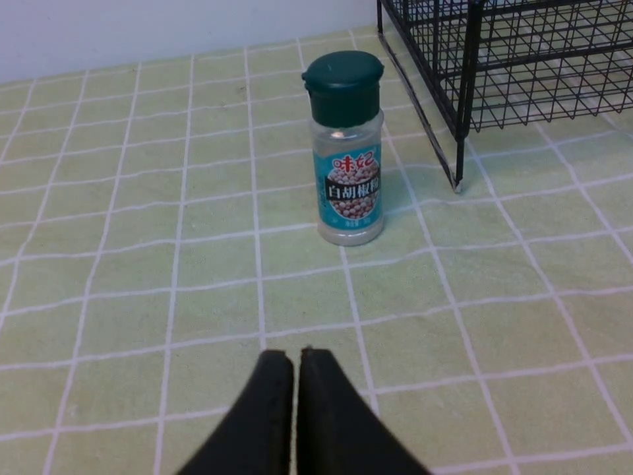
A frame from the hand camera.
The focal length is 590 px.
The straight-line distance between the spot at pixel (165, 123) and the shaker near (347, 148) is 21.4 cm.
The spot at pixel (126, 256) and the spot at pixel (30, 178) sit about 12.9 cm from each other.
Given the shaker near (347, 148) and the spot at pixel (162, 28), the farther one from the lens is the spot at pixel (162, 28).
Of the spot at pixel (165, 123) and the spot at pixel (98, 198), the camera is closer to the spot at pixel (98, 198).
